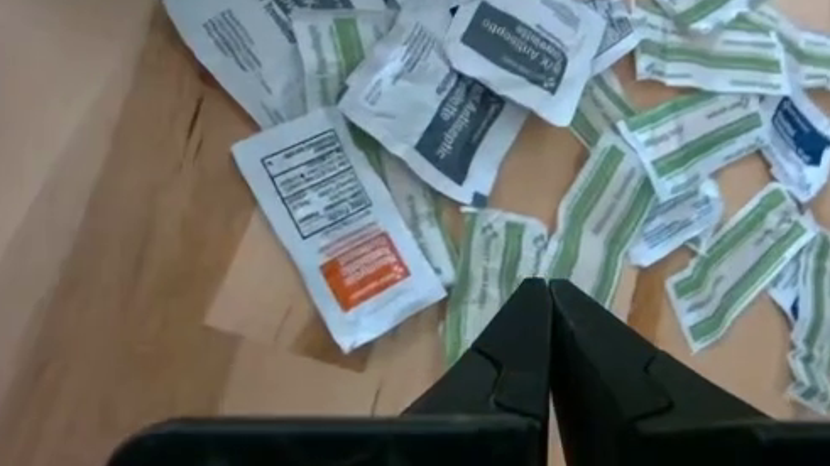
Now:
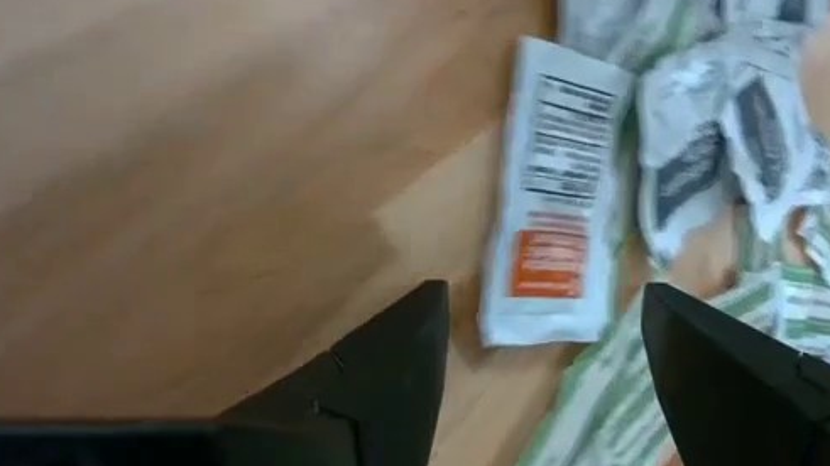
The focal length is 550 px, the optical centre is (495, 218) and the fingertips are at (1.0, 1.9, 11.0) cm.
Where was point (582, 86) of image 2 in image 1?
[300, 143]
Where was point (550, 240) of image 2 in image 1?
[353, 255]
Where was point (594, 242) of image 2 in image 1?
[394, 232]
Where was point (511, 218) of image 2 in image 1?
[306, 263]
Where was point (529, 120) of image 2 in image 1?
[274, 193]
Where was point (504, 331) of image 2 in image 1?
[359, 335]
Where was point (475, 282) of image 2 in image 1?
[317, 317]
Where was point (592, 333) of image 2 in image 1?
[440, 291]
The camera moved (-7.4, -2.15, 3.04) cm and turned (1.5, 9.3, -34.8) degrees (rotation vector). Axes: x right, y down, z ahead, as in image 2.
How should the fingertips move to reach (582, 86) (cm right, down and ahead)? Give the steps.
Same point in image 1: (300, 143)
Lens distortion: small
With the camera's turn undone = (300, 143) rotated by (-1.5, -9.3, 34.8) degrees = (280, 22)
Disparity in x = 280 - 582 = -302 px
Pixels from centre = 280 - 495 = -215 px
Depth = (focal length · move right - pixels from centre · move ahead) / disparity = (550 · (-7.4) - (-215) · 3.04) / (-302) = (-4070 - (-653.6)) / (-302) = -3416.4 / (-302) = 11.3 cm
Right of the camera = (x - centre x) · depth / focal length = (582 - 495) · 11.3 / 550 = 1.8 cm
Down from the camera = (y - centre y) · depth / focal length = (86 - 218) · 11.3 / 550 = -2.7 cm
From the fingertips = (right, down, depth) - fingertips = (1.8, -2.7, 11.3) - (1.0, 1.9, 11.0) = (0.8, -4.6, 0.3) cm
Would the fingertips close on that exact spot? no
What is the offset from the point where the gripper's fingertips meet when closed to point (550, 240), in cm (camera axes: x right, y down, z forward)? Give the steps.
Same point in image 1: (353, 255)
Lens distortion: small
With the camera's turn undone = (353, 255) rotated by (-1.5, -9.3, 34.8) degrees = (258, 151)
Disparity in x = 258 - 550 = -292 px
Pixels from centre = 258 - 495 = -237 px
Depth = (focal length · move right - pixels from centre · move ahead) / disparity = (550 · (-7.4) - (-237) · 3.04) / (-292) = (-4070 - (-720.48)) / (-292) = -3349.52 / (-292) = 11.5 cm
Right of the camera = (x - centre x) · depth / focal length = (550 - 495) · 11.5 / 550 = 1.1 cm
Down from the camera = (y - centre y) · depth / focal length = (240 - 218) · 11.5 / 550 = 0.5 cm
From the fingertips = (right, down, depth) - fingertips = (1.1, 0.5, 11.5) - (1.0, 1.9, 11.0) = (0.1, -1.4, 0.5) cm
Would the fingertips close on that exact spot? maybe
